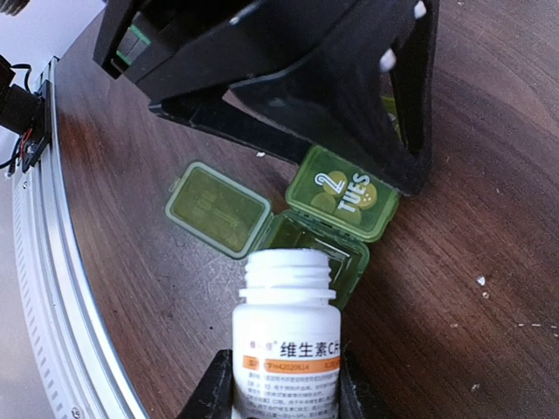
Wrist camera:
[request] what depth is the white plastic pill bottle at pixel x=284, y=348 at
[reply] 7.4 cm
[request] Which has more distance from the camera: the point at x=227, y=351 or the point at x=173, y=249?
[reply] the point at x=173, y=249
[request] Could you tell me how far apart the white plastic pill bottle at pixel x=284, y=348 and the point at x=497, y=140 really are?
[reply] 12.4 cm
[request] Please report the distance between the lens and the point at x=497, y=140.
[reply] 10.9 cm
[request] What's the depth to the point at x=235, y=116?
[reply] 9.5 cm
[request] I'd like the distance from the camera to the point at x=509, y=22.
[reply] 11.8 cm
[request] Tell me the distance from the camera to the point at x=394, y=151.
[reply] 6.5 cm
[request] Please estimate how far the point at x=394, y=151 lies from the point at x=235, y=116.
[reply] 5.4 cm
